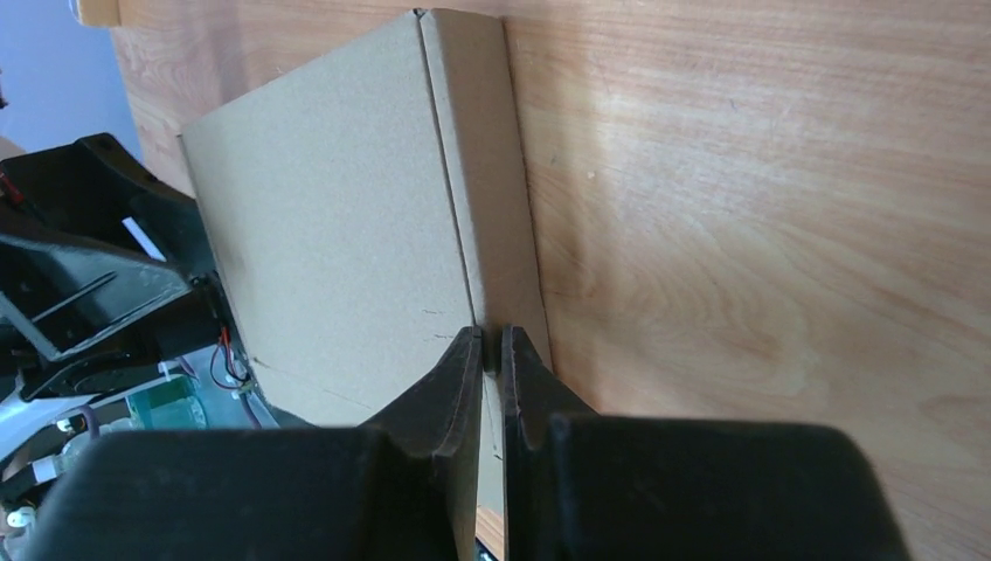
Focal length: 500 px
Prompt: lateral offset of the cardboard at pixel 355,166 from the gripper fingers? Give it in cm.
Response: It comes to 3.8 cm left.

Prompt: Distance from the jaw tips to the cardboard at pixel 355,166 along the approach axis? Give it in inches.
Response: 1.9 in.

